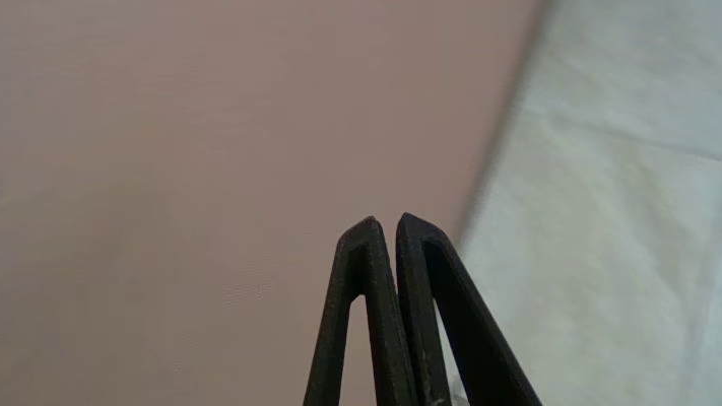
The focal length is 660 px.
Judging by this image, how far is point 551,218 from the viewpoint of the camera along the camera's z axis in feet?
3.049

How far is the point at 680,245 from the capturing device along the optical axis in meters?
0.893

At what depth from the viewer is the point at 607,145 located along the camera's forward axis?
984 mm

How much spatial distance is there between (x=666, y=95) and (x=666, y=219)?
0.711 feet

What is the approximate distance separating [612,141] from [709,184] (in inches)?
5.57

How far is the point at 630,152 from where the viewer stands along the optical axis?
3.198ft

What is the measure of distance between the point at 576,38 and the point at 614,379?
561 millimetres

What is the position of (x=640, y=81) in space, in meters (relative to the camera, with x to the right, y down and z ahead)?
(0.422, -0.182, 1.041)

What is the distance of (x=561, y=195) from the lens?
3.108 ft

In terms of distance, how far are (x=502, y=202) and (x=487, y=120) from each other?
4.91 inches

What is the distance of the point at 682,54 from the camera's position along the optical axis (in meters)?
1.063

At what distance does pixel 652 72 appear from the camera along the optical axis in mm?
1049

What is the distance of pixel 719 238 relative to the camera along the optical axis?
89.4 centimetres

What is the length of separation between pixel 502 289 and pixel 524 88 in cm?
34.3

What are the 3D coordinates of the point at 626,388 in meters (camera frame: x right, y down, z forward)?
(0.320, 0.225, 0.792)

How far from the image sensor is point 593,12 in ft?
3.680

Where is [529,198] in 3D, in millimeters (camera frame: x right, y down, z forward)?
(236, -5, 950)
